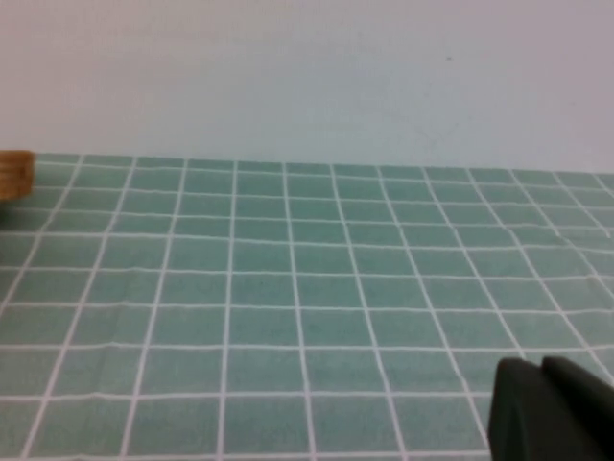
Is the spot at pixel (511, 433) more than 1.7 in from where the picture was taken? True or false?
True
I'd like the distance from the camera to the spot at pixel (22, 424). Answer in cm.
About 31.6 cm
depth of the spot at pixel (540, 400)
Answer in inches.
About 3.8 in
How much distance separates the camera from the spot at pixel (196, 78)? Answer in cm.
About 54.0 cm
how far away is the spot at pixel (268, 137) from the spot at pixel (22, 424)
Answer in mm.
About 357 mm
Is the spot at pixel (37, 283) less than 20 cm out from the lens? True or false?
False
